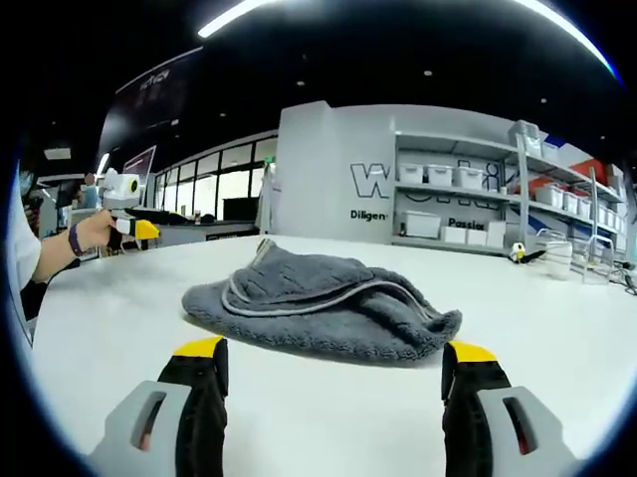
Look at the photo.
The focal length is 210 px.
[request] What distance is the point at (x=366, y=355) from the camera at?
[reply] Somewhere near 167mm.
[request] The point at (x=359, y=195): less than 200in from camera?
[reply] yep
